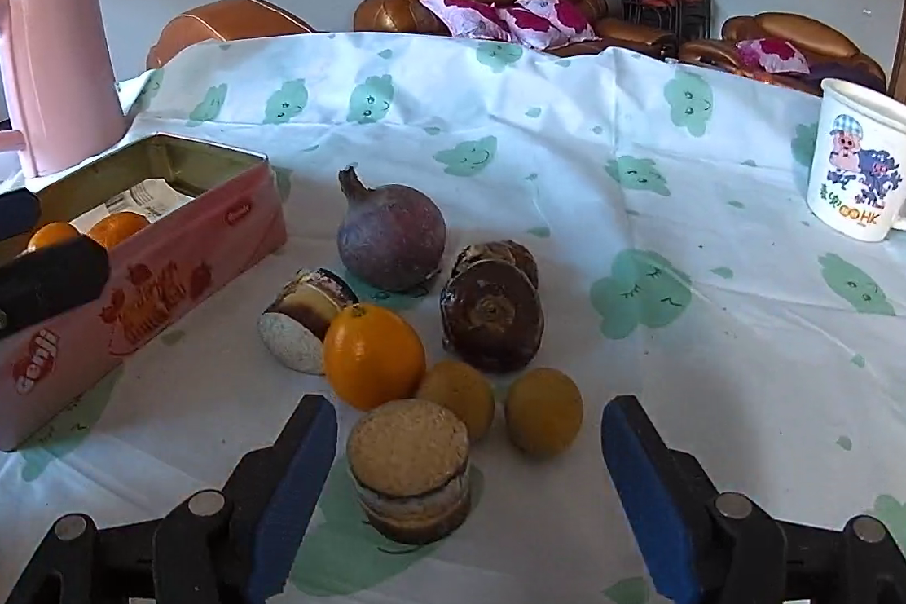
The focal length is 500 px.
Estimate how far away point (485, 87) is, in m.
0.42
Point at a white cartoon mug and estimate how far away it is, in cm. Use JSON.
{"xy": [873, 161], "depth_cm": 24.4}
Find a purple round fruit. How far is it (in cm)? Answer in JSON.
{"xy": [392, 228], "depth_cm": 20.4}
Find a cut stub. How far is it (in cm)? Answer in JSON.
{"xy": [410, 471], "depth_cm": 12.2}
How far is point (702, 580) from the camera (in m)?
0.06
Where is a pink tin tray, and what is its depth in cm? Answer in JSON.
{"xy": [192, 251], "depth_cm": 20.9}
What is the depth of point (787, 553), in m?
0.06
